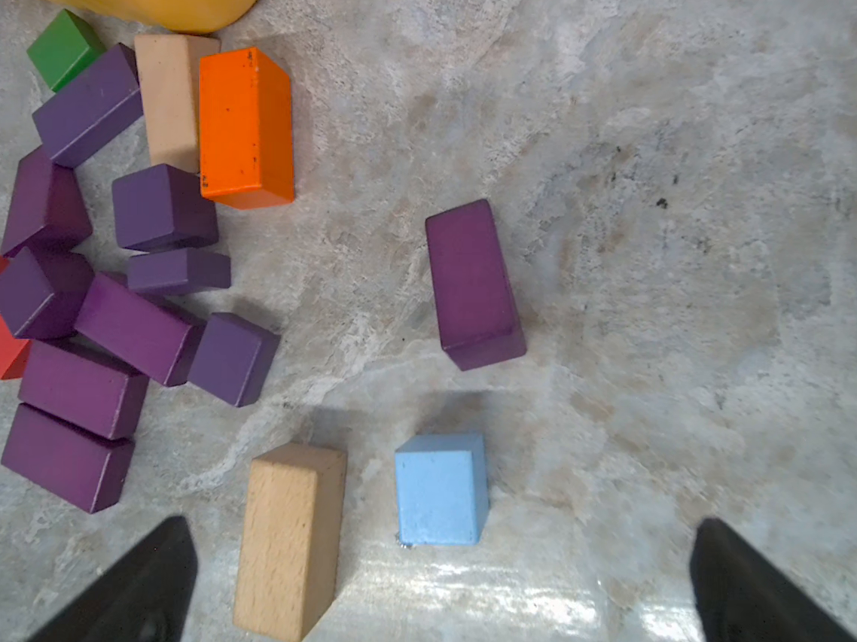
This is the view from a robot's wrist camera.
If the image centre were the origin and the x-axis pointed left, would the short tan bar at (292, 540)'s x value be negative or positive?
Positive
If an outpainting tool extended the scene outward past the short tan bar at (292, 540), away from the lone purple bar at (473, 284), which border would grow, right or left?
Left
Which of the lone purple bar at (473, 284) or the short tan bar at (292, 540) leaves more empty space between itself and the top of the image?
The short tan bar
